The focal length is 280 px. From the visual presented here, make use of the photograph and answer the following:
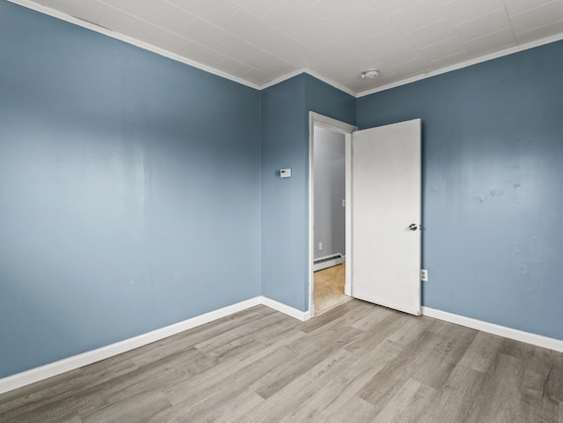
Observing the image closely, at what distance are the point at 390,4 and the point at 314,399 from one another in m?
2.77

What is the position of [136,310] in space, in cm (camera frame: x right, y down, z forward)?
(-127, 87, 248)

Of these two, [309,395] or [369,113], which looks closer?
[309,395]

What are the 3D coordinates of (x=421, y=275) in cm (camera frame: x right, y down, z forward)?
(156, 72, 312)

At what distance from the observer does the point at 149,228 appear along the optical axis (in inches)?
101

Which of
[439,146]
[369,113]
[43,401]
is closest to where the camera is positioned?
[43,401]

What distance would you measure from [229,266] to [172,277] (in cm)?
64

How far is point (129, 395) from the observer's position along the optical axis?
6.20 ft

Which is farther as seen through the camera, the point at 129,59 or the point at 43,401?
the point at 129,59

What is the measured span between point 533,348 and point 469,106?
7.51 ft

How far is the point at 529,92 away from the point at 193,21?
2947 mm

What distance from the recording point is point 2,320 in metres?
1.91

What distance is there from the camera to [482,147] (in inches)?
107

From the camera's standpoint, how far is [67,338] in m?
2.14

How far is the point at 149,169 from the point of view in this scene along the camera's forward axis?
8.36 ft

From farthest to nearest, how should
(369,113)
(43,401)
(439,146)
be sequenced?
(369,113)
(439,146)
(43,401)

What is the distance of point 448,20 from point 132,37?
2579 millimetres

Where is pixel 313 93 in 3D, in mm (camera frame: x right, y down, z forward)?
(350, -1294, 3083)

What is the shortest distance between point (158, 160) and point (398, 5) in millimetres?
2285

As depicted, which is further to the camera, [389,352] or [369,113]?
[369,113]

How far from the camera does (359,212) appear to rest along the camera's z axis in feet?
11.6

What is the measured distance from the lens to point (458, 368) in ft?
7.03

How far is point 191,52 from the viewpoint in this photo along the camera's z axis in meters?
2.67
